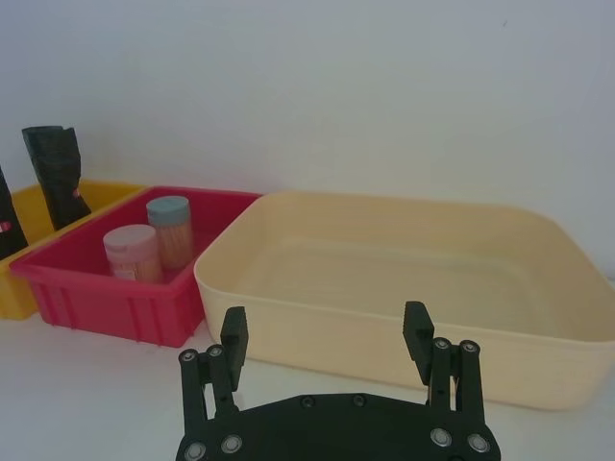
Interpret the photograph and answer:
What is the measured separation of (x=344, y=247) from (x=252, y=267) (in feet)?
0.38

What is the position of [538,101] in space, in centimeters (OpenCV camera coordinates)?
(22.9, -12.7, 36.7)

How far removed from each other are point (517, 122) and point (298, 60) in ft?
0.79

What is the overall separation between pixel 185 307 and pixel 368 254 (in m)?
0.22

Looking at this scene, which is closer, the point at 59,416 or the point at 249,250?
the point at 59,416

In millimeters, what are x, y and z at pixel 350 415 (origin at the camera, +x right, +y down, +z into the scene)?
(13, 52, 105)

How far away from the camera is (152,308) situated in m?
0.31

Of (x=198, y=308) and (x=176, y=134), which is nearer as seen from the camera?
(x=198, y=308)

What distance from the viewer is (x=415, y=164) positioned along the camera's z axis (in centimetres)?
43.4

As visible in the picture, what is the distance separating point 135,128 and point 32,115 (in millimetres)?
185

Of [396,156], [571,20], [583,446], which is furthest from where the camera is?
[396,156]

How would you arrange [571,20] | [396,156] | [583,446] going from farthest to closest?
[396,156] > [571,20] > [583,446]

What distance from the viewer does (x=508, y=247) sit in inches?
15.84

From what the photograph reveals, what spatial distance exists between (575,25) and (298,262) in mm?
347

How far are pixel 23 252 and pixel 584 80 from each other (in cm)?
54.7

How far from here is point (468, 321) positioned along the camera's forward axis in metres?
0.35

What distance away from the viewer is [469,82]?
14.92 inches

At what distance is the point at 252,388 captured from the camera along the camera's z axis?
273 mm

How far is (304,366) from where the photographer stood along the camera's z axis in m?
0.29

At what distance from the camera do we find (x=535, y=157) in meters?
0.39

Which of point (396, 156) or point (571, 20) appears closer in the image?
point (571, 20)

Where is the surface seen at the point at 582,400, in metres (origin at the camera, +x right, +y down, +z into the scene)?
(0.190, 0.115, 0.256)

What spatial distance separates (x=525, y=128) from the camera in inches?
15.00
